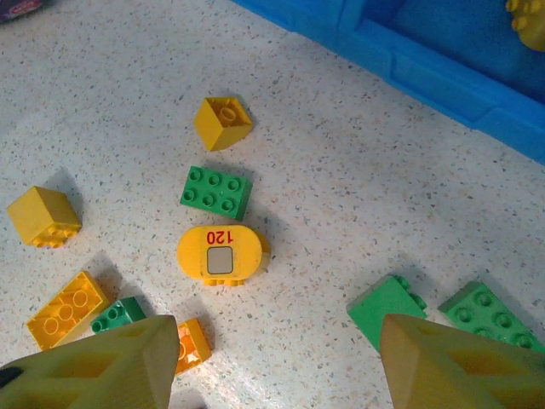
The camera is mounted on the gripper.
Q: If the orange-yellow rectangular plastic brick seen at (x=196, y=353) tows the yellow lego seen at (x=43, y=215) behind it, which way is the pair heading in the image, right or left?
A: Right
Q: Name the side of the orange-yellow rectangular plastic brick seen at (x=196, y=353) where the yellow lego seen at (x=43, y=215) isn't, right or left.
A: Right
